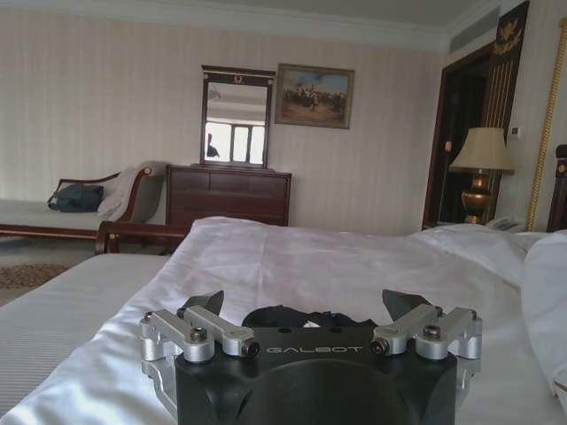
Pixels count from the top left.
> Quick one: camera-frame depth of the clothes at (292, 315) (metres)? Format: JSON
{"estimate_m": 0.609}
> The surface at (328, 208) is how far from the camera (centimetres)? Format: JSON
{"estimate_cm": 387.1}
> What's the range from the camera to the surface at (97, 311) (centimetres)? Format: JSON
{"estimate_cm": 106.8}
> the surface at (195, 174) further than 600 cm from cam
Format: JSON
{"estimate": false}
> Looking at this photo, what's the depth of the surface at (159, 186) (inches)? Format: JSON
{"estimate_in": 131.9}
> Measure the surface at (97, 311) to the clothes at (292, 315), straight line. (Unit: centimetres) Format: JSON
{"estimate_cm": 75.9}
